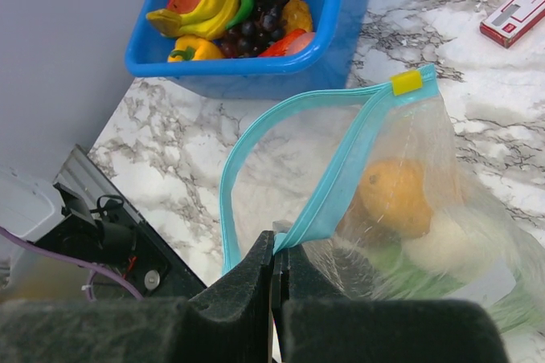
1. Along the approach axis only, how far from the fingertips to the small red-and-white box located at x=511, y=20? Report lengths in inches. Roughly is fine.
11 in
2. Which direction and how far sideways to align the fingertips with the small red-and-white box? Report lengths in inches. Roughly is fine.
right: 9 in
